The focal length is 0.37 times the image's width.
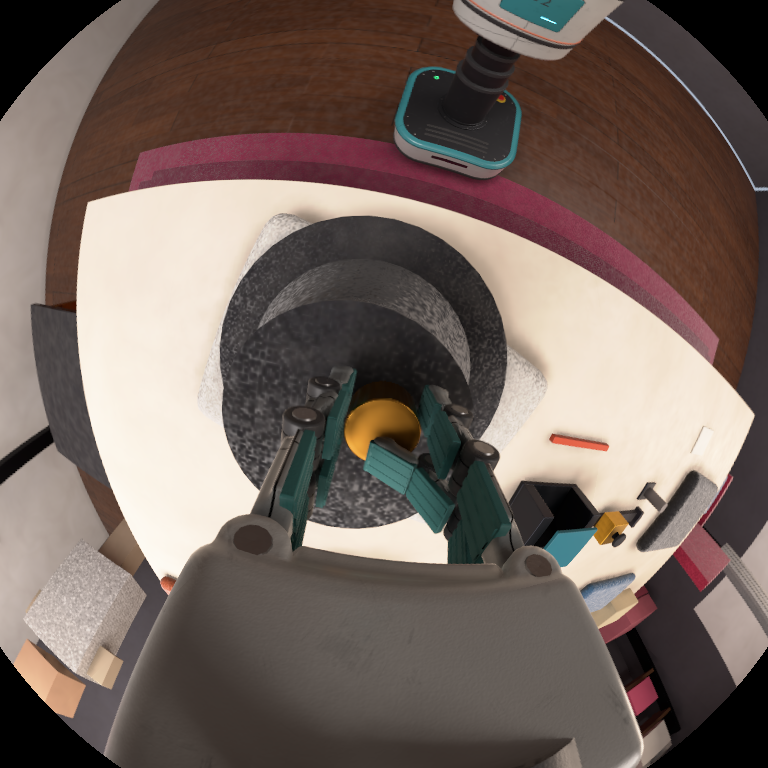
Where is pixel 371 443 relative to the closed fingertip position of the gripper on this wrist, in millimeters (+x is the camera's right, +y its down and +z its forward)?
(-5, 6, -5)

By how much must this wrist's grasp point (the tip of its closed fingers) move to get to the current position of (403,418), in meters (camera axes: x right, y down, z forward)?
(0.011, -0.006, -0.001)

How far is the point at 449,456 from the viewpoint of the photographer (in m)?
0.105

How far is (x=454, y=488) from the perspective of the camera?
101 millimetres

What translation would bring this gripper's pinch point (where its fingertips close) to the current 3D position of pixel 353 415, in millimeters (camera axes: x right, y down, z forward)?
(-15, -8, -2)

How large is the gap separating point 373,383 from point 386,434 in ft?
0.105

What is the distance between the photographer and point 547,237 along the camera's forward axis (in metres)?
0.973

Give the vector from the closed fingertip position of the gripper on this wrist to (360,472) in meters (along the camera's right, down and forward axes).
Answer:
(-0.016, 0.039, 0.047)

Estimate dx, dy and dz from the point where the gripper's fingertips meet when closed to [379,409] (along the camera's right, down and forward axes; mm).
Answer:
(-1, -11, -3)

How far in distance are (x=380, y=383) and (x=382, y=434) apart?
1.21 inches

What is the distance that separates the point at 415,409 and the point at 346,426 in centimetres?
3.8

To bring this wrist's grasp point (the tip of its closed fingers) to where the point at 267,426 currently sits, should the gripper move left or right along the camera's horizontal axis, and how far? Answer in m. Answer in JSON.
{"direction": "left", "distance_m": 0.080}

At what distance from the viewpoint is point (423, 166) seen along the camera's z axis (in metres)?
0.889

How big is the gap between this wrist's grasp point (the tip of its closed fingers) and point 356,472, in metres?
0.064

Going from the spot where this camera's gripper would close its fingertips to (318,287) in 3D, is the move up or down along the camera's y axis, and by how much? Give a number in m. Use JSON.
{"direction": "up", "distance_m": 0.110}

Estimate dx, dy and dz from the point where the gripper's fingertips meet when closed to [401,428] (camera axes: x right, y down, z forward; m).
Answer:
(0.010, -0.001, 0.001)

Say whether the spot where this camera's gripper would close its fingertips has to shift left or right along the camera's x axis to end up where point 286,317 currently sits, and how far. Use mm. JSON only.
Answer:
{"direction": "left", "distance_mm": 57}

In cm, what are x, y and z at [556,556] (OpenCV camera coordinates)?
(31.3, 31.3, 37.3)

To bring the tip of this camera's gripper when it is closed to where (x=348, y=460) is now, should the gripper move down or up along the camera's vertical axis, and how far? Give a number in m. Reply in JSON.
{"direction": "down", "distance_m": 0.029}

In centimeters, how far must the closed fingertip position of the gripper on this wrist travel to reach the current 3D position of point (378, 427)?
0.3
